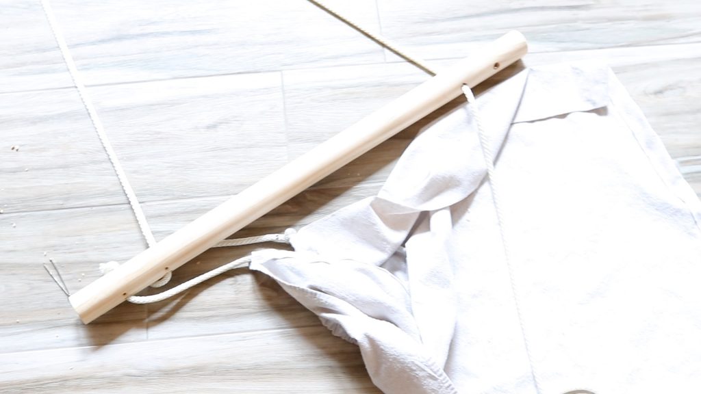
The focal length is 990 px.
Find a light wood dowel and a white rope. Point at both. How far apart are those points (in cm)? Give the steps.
Light wood dowel: at (294, 178), depth ≈ 116.8 cm
White rope: at (498, 217), depth ≈ 116.7 cm
Gap across the image ≈ 24.6 cm
Depth gap = 116.8 − 116.7 = 0.1 cm
Total distance = √(gap across the image² + depth gap²) = √(24.6² + 0.1²) = 24.6 cm
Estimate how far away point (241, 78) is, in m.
1.252
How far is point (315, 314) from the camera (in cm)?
115.5
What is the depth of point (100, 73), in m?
1.248
